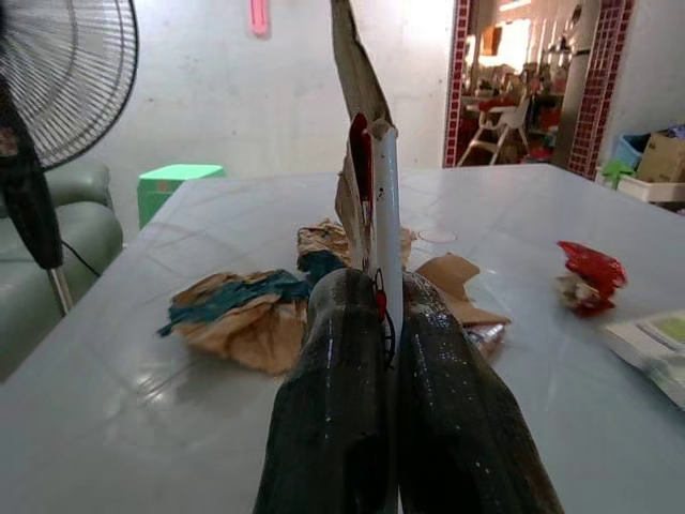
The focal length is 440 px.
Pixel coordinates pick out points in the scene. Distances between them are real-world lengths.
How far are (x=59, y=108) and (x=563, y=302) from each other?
2.386 ft

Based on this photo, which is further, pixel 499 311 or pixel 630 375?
pixel 499 311

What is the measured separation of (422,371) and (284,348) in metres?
0.26

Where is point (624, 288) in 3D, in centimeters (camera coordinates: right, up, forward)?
(25.7, -2.9, 40.1)

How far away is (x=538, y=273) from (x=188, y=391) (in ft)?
1.12

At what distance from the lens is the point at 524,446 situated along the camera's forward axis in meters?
0.06

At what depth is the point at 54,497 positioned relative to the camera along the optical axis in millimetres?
218

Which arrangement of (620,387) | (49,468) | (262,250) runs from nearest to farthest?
(49,468), (620,387), (262,250)

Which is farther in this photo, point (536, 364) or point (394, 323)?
point (536, 364)

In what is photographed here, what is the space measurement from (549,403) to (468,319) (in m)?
0.08

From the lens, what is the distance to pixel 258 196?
772 mm

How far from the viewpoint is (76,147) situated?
673mm

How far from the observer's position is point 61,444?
0.25 m

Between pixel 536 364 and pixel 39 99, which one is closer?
pixel 536 364

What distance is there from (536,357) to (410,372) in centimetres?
28.1

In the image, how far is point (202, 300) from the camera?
33.7cm

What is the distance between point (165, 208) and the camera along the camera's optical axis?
0.70 m

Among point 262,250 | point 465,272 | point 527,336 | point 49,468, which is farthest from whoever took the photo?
point 262,250

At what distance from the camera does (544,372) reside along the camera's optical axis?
0.29 metres

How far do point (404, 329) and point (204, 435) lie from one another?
8.71 inches

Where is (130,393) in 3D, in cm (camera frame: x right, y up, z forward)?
(-14.2, -9.0, 28.7)

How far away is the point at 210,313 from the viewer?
1.029 ft

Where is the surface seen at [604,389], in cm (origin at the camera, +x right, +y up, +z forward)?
(16.5, -8.4, 27.7)
